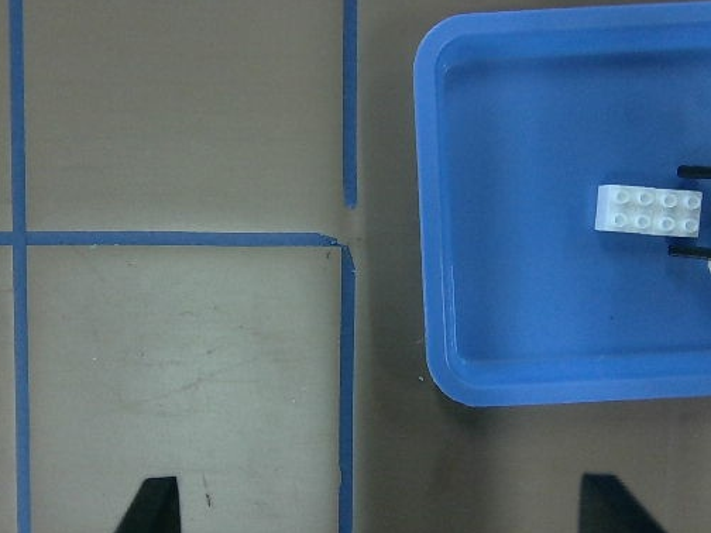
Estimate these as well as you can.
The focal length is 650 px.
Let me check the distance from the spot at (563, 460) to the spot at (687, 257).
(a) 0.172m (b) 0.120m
(a)
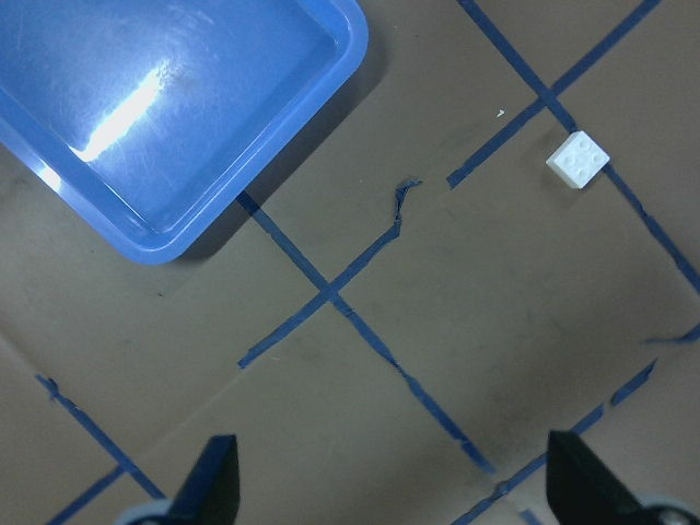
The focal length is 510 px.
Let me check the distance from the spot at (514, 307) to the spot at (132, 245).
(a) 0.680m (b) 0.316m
(b)
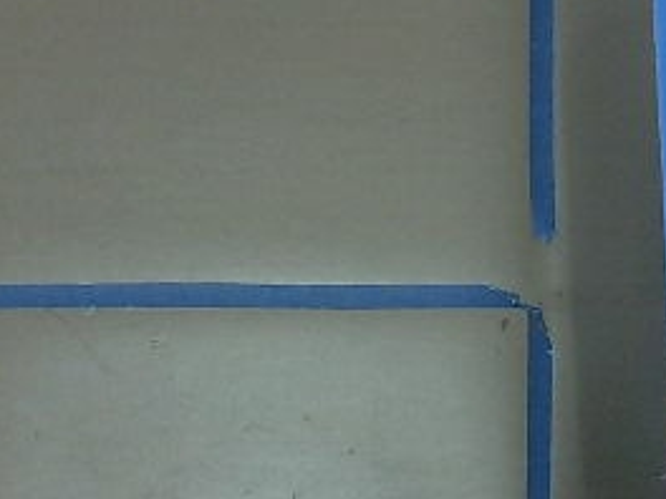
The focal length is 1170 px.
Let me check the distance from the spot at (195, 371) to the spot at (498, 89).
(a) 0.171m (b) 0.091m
(a)
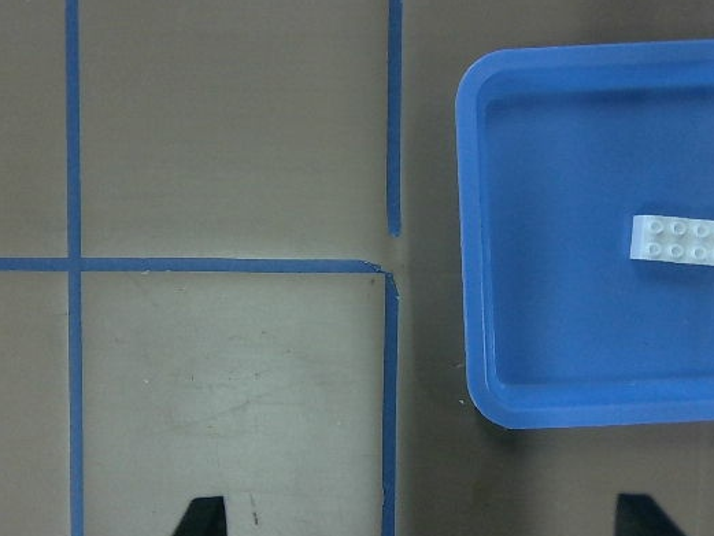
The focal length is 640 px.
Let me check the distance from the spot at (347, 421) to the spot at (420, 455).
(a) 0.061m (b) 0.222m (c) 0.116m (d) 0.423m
(a)
